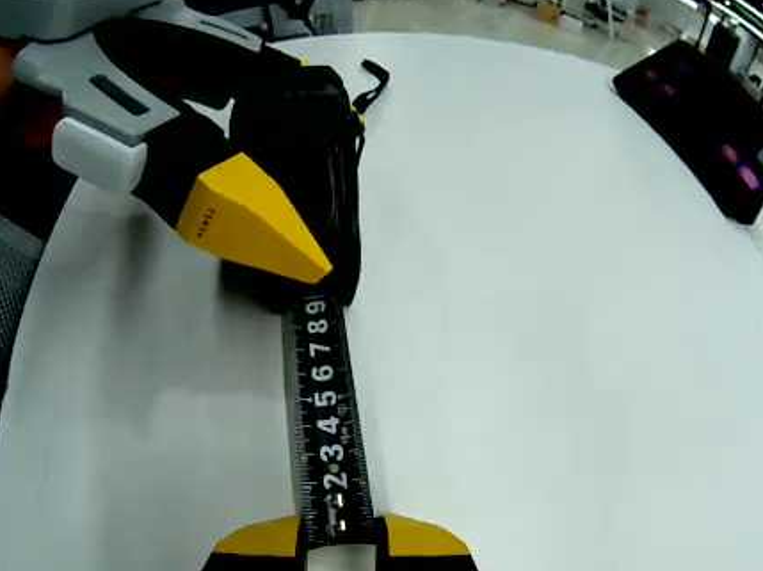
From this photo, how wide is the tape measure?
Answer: The true width of the tape measure is 0.022 m.
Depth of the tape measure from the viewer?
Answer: The distance from the camera to the tape measure comes out to 0.108 m.
